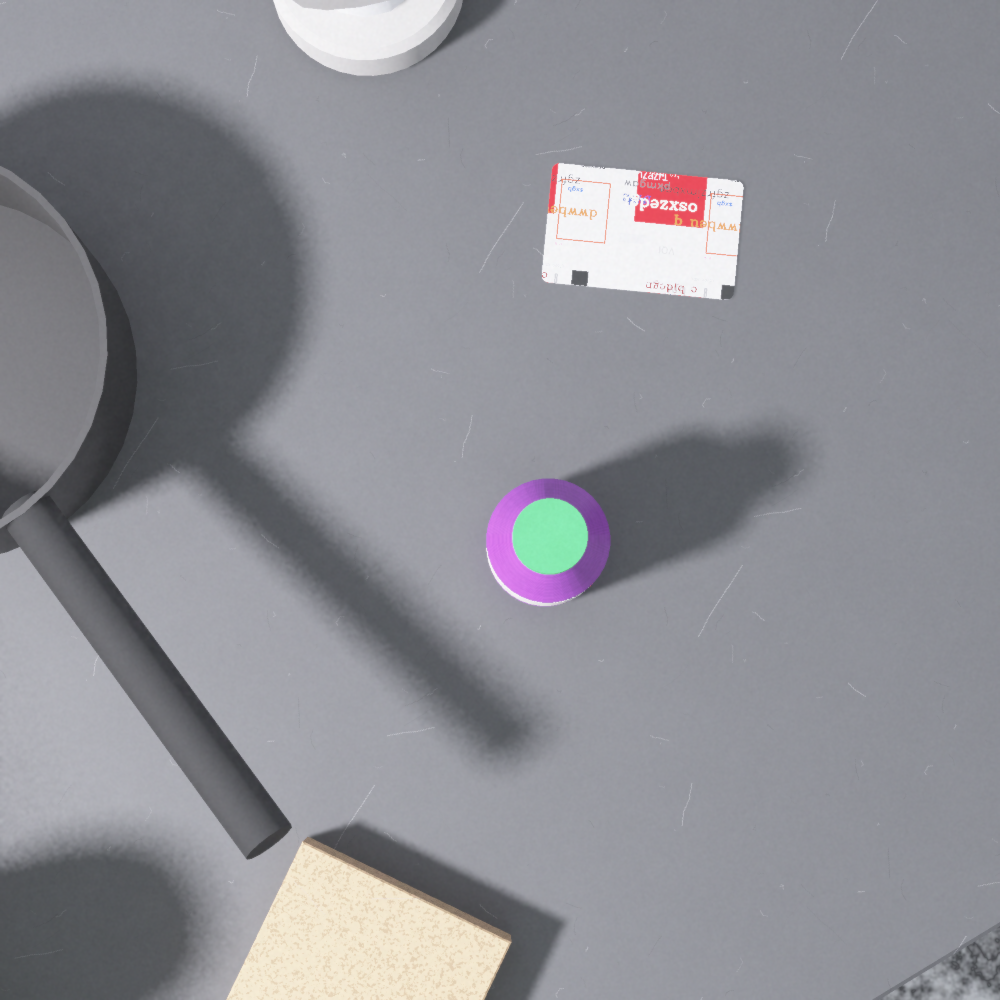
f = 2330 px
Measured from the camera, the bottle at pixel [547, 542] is 92.9 centimetres away.
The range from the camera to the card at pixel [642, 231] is 104.1 centimetres.
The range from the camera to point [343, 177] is 104.4 centimetres.
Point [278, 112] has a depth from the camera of 104.6 centimetres.
